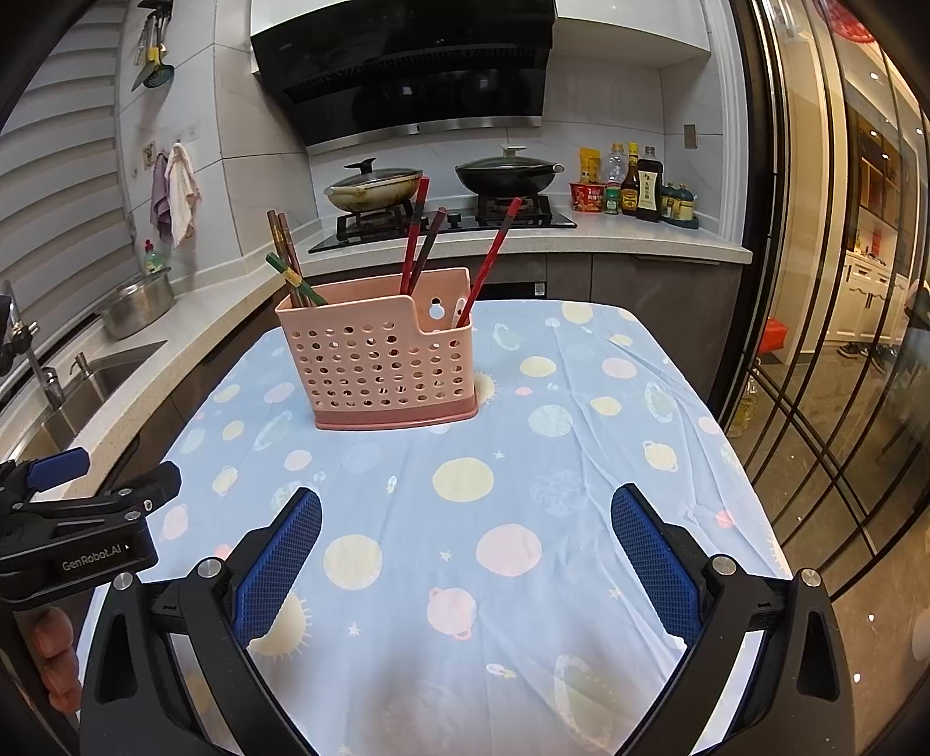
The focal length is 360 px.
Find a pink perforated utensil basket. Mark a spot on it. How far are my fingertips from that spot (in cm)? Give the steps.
Where the fingertips would meet: at (470, 490), depth ≈ 12.9 cm
Pink perforated utensil basket: at (382, 358), depth ≈ 33.0 cm
Forward = object depth - fingertip depth = 33.0 - 12.9 = 20.1 cm
Right of the fingertips ≈ -8.0 cm
Down from the fingertips ≈ -6.7 cm
Total distance = √(forward² + right² + down²) = √(20.1² + (-8.0)² + (-6.7)²) = 22.6 cm
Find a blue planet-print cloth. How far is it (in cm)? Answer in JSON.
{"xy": [466, 605], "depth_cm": 21.9}
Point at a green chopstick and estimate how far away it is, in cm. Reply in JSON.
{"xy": [292, 277], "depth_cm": 26.4}
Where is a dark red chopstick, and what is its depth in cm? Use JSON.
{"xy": [424, 182], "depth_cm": 24.1}
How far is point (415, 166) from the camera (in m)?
1.175
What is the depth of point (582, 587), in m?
0.221
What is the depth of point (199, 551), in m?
0.245
